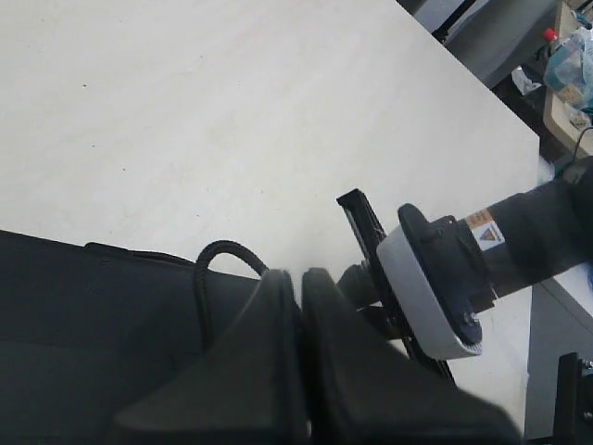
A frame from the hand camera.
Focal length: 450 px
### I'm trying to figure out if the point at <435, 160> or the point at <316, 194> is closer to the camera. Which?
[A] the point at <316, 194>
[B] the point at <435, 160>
[A]

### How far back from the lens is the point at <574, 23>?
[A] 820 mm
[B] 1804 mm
[B]

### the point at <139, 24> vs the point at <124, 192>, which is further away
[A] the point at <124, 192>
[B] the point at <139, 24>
[B]

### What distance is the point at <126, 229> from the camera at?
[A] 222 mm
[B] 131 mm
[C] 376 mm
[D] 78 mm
[C]

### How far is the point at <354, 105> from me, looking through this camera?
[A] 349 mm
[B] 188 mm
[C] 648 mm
[C]

